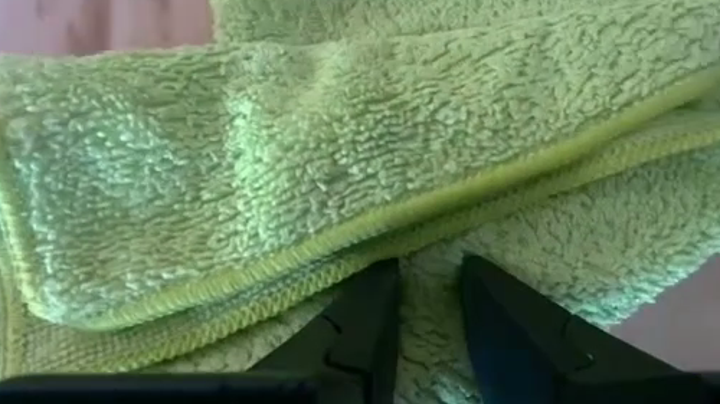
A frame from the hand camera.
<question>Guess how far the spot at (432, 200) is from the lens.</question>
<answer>about 0.104 m</answer>
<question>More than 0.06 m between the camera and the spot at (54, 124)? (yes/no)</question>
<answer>yes</answer>
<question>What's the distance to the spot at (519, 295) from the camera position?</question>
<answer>about 0.080 m</answer>
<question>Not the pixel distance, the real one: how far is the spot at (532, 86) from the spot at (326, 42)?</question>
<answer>about 0.055 m</answer>
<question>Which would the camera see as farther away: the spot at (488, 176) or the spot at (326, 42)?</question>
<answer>the spot at (326, 42)</answer>
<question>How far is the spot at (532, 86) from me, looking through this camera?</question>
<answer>about 0.107 m</answer>
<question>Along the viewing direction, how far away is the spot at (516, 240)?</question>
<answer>about 0.107 m</answer>
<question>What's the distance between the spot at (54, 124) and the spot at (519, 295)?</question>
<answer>about 0.103 m</answer>
